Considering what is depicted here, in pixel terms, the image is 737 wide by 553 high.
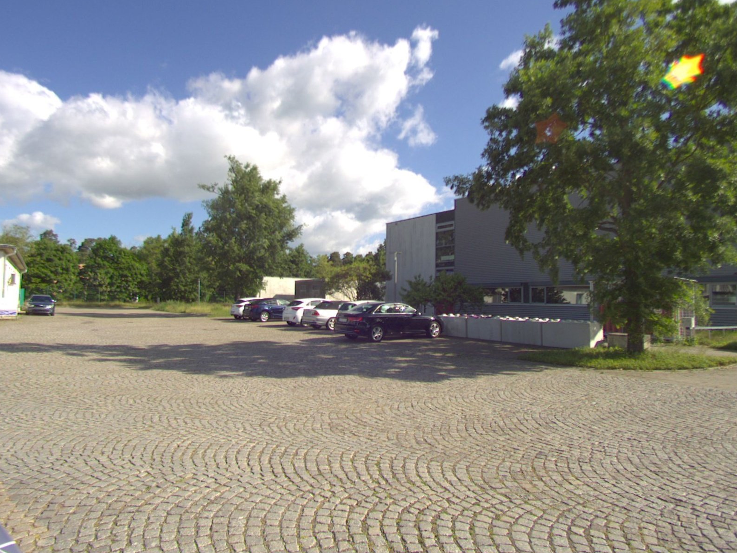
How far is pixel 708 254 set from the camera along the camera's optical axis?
34.4 ft

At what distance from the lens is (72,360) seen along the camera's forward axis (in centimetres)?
1192

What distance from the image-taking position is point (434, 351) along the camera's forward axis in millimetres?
14580

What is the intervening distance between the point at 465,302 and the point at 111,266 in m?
66.9

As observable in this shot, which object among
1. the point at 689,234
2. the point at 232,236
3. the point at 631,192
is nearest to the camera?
the point at 689,234

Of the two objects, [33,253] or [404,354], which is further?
[33,253]

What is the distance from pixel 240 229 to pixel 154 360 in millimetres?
21602

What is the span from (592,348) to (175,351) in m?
13.2

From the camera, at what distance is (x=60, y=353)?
13.3 metres

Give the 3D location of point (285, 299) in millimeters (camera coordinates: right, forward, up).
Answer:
(-12077, 66204, -3210)

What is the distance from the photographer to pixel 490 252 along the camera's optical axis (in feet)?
104

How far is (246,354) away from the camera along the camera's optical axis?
14117 millimetres

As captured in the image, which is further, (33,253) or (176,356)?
(33,253)

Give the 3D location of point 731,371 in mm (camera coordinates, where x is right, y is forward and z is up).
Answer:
(8034, 10910, -2050)

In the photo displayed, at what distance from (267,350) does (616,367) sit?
9917 millimetres

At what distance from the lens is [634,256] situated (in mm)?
11356

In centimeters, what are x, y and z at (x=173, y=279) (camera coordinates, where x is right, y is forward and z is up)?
(-2755, 6339, -45)

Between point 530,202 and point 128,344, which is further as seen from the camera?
point 128,344

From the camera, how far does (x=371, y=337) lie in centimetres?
1647

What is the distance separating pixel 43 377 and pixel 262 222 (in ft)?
82.3

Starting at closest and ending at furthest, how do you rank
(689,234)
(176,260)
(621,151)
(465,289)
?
(621,151) < (689,234) < (465,289) < (176,260)

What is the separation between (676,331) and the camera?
468 inches

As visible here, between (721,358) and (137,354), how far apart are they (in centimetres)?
1622
